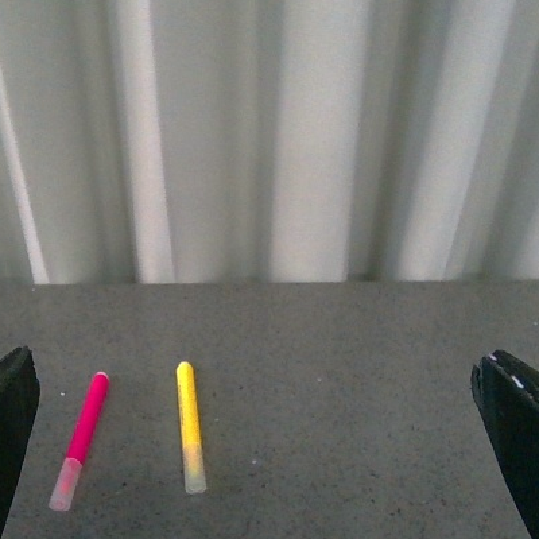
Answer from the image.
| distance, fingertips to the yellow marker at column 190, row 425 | 0.37 meters |
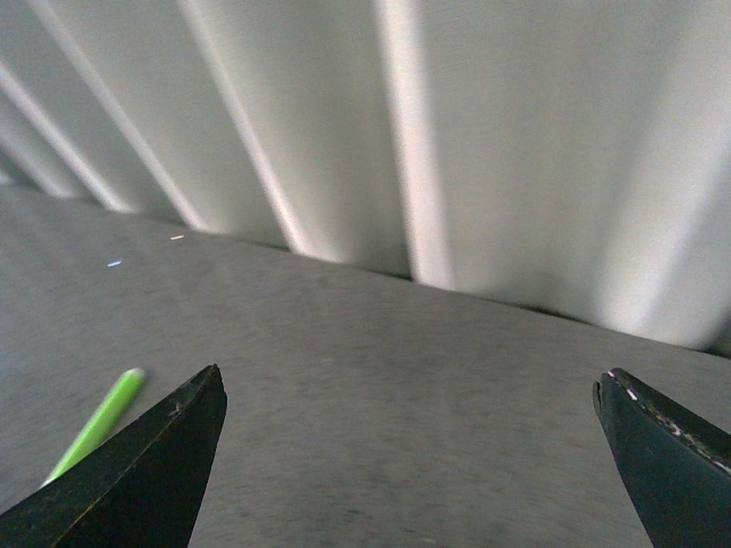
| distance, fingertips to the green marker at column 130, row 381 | 0.38 meters |
